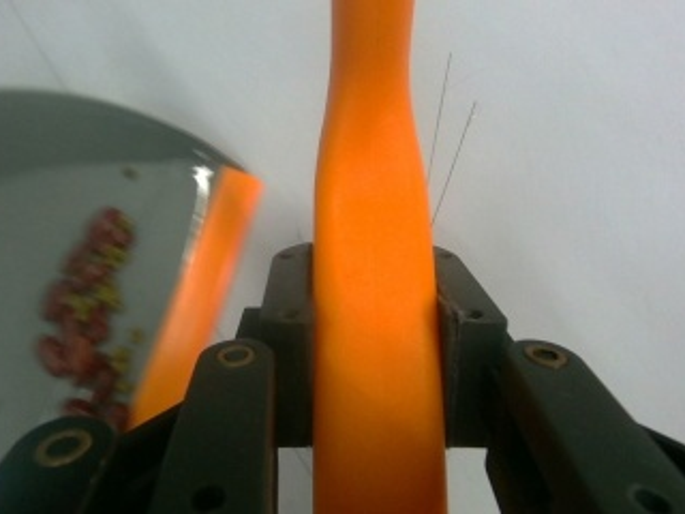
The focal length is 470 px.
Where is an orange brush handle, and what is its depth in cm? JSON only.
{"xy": [379, 407], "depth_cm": 7.7}
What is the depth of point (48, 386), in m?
0.17
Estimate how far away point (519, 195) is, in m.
0.20
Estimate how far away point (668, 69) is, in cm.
22.4
